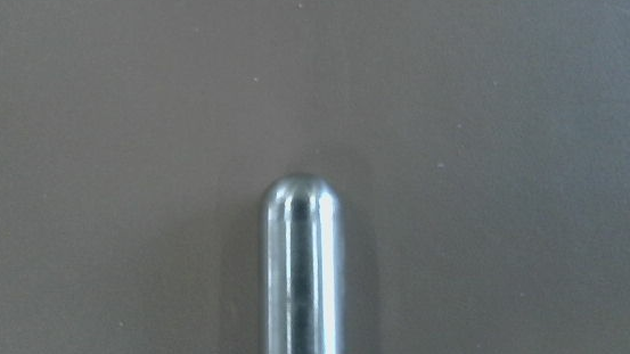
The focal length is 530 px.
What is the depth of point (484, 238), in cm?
16.1
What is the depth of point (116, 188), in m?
0.166
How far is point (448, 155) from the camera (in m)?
0.163
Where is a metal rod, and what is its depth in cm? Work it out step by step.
Position in the image: (302, 240)
Edge pixels: (261, 297), (342, 297)
Apparent span = 342 - 261 = 81 px
Real span ≈ 2.3 cm
Distance from the camera = focal length × real span / apparent span = 530 × 2.3 / 81 = 15.0 cm
